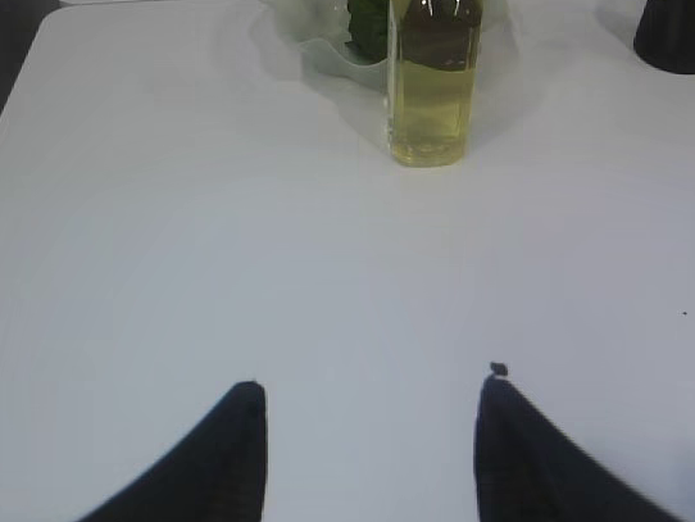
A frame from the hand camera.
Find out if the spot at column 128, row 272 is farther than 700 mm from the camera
No

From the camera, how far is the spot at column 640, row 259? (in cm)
The spot at column 640, row 259 sits about 43.9 cm away.

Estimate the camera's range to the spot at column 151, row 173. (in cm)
Roughly 51.2 cm.

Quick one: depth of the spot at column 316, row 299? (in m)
Somewhere near 0.429 m.

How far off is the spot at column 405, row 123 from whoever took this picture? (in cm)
Depth: 47.3 cm.

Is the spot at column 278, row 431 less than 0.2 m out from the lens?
No

